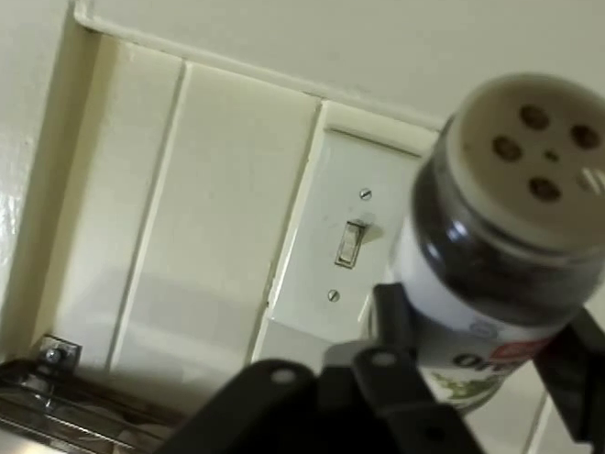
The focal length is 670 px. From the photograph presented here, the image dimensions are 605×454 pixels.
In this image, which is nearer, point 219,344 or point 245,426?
point 245,426

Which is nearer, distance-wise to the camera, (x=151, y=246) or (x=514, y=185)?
(x=514, y=185)

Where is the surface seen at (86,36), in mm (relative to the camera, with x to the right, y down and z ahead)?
(-115, -102, 373)

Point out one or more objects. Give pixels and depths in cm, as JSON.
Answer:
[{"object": "spice jar", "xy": [512, 264], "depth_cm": 11.8}]

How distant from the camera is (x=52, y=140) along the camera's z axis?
1.230 ft

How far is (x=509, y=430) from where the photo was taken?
0.354 metres

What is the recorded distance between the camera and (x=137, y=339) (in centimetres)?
38.4

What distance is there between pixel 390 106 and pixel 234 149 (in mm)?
87

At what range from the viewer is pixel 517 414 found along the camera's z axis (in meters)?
0.352

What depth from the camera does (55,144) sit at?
37.6 centimetres

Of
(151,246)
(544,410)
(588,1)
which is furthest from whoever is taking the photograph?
(151,246)

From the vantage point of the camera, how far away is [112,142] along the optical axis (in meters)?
0.379

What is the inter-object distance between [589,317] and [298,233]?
231 mm

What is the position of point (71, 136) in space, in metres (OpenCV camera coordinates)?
(-0.126, -0.049, 0.381)

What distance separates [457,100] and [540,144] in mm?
220

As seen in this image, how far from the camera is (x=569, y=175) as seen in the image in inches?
4.56

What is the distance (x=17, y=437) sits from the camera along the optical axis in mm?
317

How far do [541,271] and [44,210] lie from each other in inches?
12.70
